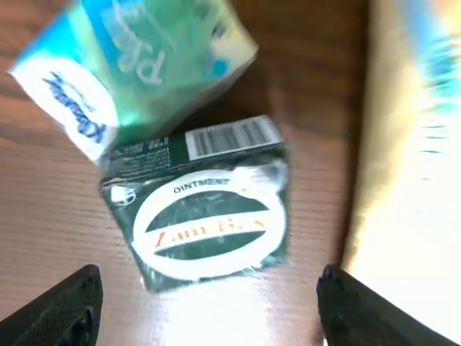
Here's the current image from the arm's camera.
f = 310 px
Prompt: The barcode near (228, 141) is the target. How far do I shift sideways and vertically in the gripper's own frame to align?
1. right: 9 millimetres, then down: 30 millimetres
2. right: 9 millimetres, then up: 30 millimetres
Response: 2. right: 9 millimetres, then up: 30 millimetres

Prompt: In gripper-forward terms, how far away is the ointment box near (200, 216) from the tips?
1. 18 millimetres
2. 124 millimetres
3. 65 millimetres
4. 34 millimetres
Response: 4. 34 millimetres

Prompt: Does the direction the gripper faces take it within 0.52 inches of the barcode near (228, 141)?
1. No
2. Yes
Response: 1. No

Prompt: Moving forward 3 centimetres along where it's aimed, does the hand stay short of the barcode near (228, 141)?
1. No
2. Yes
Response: 2. Yes

